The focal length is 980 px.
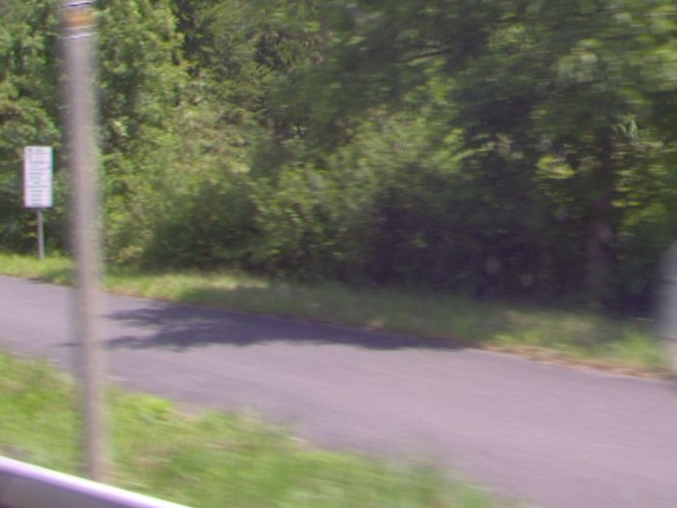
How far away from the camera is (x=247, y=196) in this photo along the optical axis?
1316cm

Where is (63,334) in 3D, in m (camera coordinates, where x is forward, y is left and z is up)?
(8.91, 2.35, -0.65)

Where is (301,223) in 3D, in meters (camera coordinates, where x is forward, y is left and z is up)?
(12.08, 0.42, 0.38)

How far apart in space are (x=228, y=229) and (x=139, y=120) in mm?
5788

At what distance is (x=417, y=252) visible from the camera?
11125 millimetres

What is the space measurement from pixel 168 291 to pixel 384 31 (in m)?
3.93

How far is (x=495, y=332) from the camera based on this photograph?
7.41m

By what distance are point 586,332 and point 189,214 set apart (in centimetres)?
830

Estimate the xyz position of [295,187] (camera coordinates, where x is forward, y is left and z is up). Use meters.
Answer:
(11.85, 0.49, 0.78)

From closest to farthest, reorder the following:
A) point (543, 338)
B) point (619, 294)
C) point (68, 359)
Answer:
point (543, 338)
point (68, 359)
point (619, 294)

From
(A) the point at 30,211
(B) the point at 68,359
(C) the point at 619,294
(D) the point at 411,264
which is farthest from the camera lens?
(A) the point at 30,211

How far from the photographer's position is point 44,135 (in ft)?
60.5

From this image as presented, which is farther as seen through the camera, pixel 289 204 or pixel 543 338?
pixel 289 204

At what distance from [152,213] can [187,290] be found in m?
5.11

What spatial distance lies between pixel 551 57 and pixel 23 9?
17.9 meters

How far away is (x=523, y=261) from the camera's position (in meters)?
9.66

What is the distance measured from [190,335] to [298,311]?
1.13m

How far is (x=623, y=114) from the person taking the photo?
718cm

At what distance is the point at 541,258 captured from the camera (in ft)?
31.7

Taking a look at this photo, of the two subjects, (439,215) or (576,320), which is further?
(439,215)

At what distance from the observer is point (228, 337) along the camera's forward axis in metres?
8.32

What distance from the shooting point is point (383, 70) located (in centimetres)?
888

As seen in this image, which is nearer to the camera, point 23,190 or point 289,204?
point 289,204
